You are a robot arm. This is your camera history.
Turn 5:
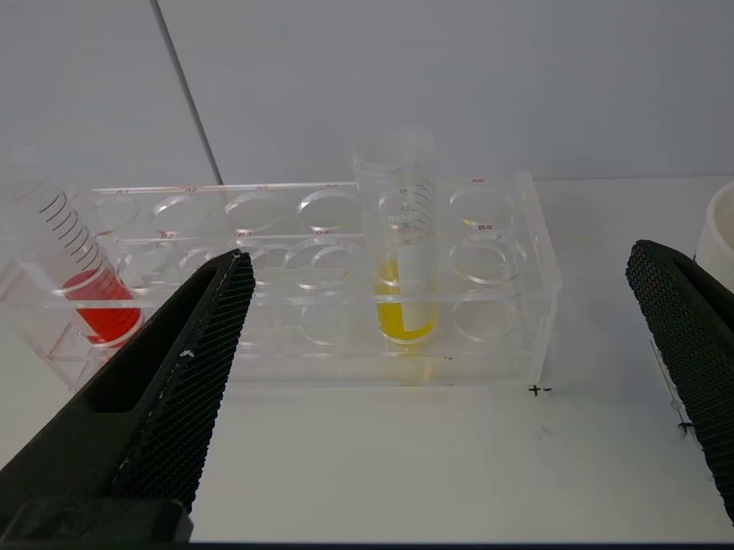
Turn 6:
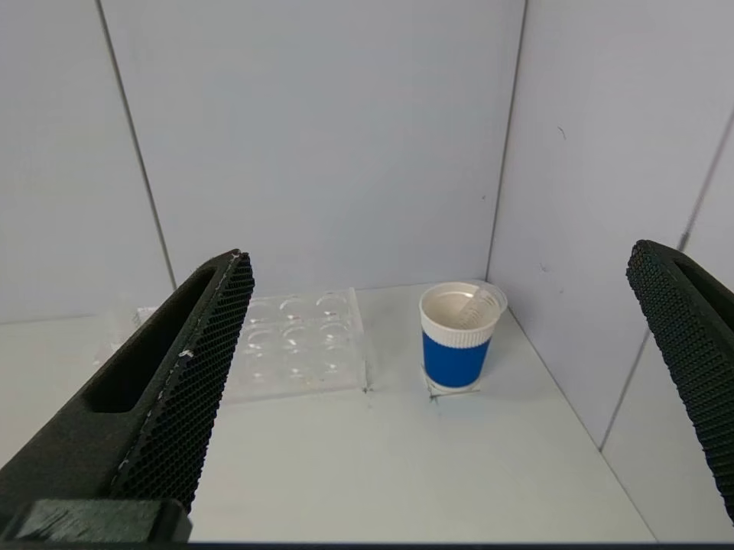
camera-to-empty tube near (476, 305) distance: 48.2 cm
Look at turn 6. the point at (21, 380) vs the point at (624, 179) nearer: The point at (624, 179)
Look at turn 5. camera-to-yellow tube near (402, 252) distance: 20.3 cm
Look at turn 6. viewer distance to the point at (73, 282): 58.8 cm
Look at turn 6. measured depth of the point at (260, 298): 62.6 cm
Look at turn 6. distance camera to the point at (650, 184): 34.3 cm
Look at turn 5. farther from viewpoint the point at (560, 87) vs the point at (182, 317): The point at (560, 87)
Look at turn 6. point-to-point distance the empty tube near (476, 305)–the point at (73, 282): 45.3 cm
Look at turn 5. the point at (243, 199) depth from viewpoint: 25.9 cm
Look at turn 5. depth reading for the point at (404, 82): 31.8 cm
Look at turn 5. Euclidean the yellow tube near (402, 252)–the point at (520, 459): 10.6 cm
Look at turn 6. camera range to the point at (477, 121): 55.7 cm
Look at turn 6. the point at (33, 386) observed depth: 51.7 cm
